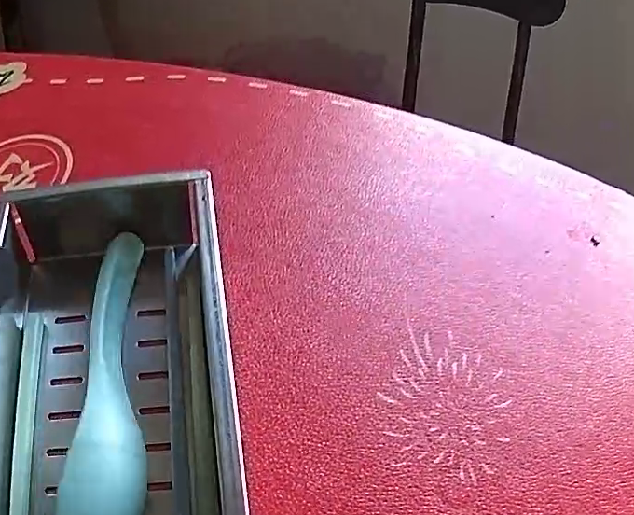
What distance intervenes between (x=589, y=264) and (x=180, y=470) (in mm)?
252

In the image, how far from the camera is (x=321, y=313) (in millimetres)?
259

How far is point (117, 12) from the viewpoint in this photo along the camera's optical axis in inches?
43.14

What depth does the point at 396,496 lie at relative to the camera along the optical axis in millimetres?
206

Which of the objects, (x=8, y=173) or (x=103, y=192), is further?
(x=8, y=173)

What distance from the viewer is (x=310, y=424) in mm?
221

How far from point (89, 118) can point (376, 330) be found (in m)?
0.225

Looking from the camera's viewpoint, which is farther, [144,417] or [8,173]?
[8,173]

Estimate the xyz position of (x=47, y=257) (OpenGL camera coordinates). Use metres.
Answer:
(-0.128, 0.004, -0.255)

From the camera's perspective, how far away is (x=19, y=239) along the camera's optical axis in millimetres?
237

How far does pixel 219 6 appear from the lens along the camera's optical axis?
1.071m

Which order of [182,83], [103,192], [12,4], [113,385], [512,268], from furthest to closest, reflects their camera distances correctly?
[12,4] > [182,83] > [512,268] > [103,192] > [113,385]

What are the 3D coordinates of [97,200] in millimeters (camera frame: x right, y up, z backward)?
(-96, 28, -243)

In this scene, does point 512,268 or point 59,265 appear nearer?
point 59,265

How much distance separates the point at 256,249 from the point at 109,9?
1045mm

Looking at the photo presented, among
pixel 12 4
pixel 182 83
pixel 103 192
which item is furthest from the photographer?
pixel 12 4

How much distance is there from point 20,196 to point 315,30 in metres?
0.955

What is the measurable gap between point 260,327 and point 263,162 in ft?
0.373

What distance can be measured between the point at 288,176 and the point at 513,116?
61.2 cm

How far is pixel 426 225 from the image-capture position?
12.11 inches

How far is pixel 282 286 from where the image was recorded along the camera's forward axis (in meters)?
0.266

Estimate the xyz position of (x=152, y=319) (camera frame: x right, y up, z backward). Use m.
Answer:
(-0.072, -0.026, -0.244)

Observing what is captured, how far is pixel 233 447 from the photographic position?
0.548 feet
